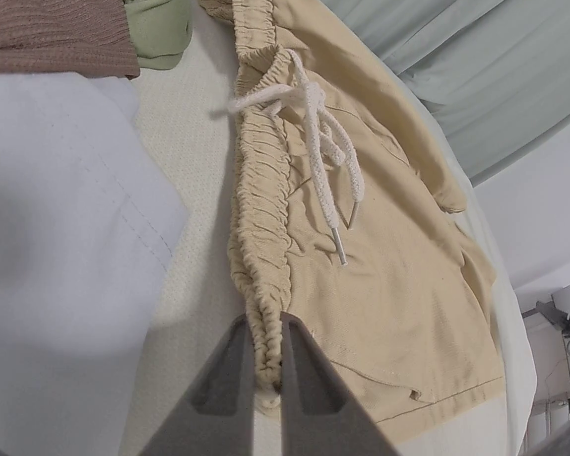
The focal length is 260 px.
Relative to the camera, pixel (463,66) sits at a depth of 102.0 cm.
Along the camera's viewing axis, pixel (201,139) is 11.8 cm out.
From where the picture was taken, pixel (358,84) is about 17.9 cm away.
